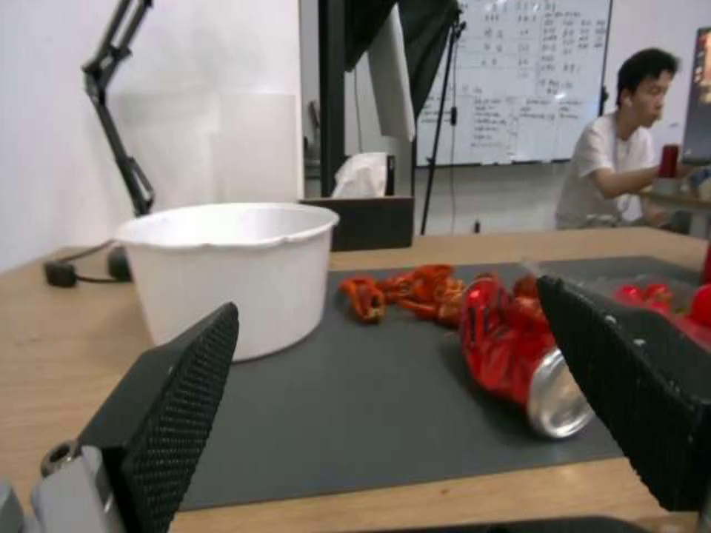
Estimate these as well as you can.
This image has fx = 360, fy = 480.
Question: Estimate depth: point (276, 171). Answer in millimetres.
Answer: ~721 mm

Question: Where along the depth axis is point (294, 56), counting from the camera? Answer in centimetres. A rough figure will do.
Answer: ~71 cm

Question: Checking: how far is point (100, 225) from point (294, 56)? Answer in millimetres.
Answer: ~462 mm

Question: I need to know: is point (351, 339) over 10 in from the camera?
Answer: yes

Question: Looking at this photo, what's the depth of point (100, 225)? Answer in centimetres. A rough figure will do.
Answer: ~71 cm

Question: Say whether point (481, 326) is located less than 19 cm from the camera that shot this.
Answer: no

